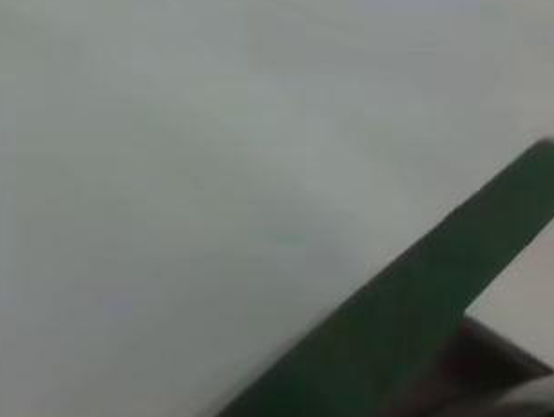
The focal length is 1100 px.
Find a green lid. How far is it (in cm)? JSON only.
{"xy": [379, 341], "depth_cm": 19.8}
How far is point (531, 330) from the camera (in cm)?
36.2
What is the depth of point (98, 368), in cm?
29.1
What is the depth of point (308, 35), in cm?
52.5
